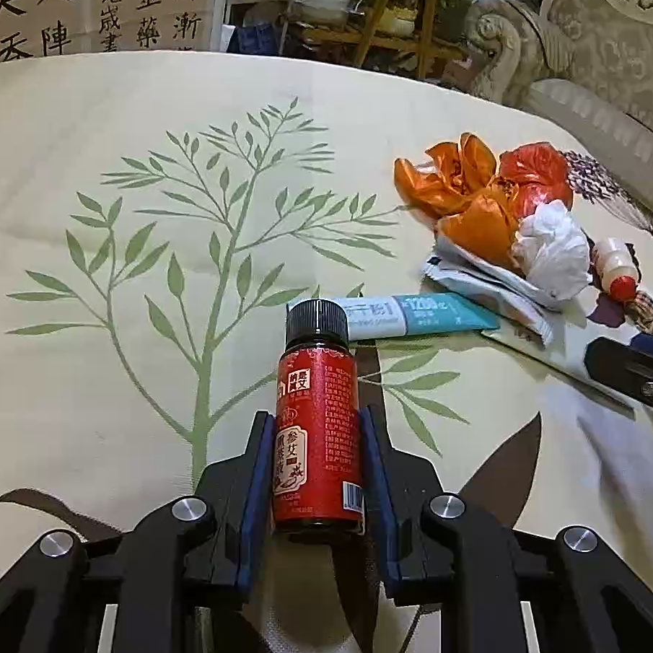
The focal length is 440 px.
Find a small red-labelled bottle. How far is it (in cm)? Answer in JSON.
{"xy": [317, 503], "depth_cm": 9.6}
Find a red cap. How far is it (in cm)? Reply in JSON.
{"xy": [621, 288], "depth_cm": 21.6}
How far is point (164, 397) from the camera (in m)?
0.14
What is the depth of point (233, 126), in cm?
27.0
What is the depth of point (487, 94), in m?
1.45
